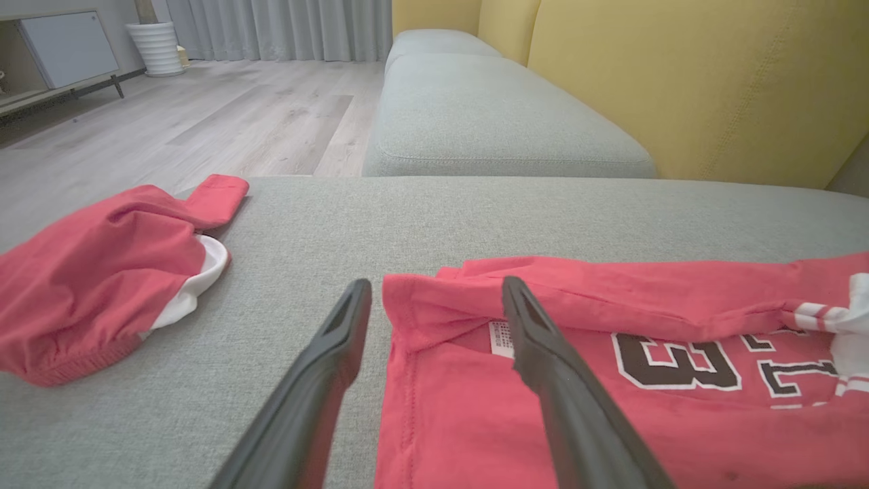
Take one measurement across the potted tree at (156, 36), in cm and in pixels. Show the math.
Physical size ≈ 30.8 cm
Edges: (136, 46), (173, 30)
Apparent size = √((173 - 136)² + (46 - 30)²) = 40 px
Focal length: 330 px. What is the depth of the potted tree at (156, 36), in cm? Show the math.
Depth = focal length × physical size / apparent size = 330 × 30.8 / 40 = 254.1 cm
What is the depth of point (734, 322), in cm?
20.8
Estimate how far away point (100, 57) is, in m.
1.818
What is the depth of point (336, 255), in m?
0.278
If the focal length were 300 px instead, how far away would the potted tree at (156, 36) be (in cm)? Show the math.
Depth = focal length × physical size / apparent size = 300 × 30.8 / 40 = 231.0 cm
